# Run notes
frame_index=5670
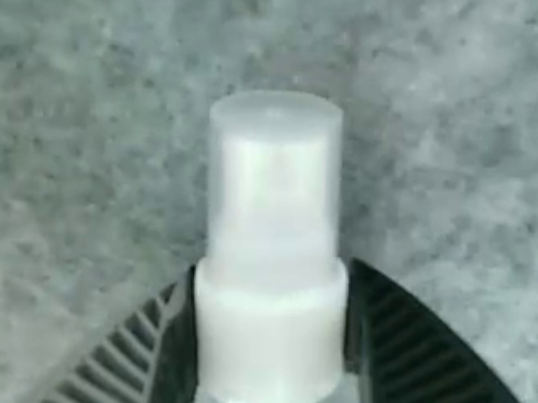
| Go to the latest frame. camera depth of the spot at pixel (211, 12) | 10.6 cm |
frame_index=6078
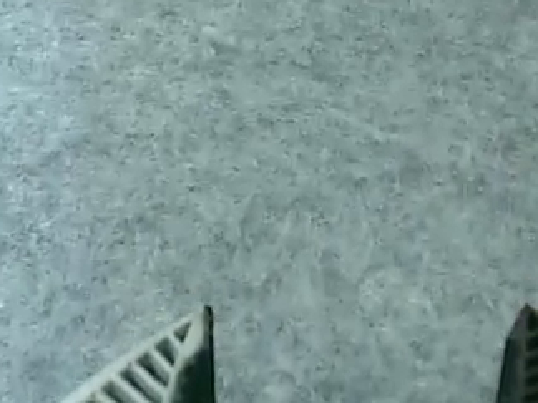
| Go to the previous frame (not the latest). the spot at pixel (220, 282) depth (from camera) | 11.3 cm |
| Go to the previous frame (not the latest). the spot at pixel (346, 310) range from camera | 12.0 cm |
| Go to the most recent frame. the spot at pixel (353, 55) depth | 23.4 cm |
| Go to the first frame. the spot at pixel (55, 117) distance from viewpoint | 11.4 cm |
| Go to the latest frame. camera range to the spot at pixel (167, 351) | 11.7 cm |
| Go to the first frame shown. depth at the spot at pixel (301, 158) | 10.2 cm |
